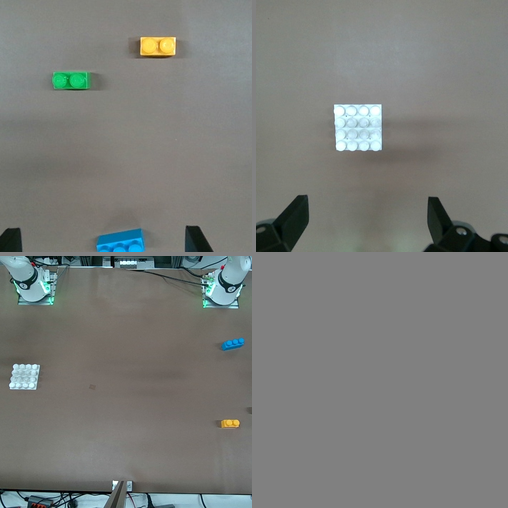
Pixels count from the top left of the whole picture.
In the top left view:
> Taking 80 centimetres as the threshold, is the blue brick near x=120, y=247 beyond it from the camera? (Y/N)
N
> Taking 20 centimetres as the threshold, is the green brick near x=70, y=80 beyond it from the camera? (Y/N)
Y
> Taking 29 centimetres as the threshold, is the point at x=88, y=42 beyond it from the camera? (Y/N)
Y
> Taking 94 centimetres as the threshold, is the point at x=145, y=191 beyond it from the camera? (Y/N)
N
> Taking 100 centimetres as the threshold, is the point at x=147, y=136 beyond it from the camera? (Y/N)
N
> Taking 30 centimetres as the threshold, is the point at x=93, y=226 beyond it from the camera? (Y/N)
Y
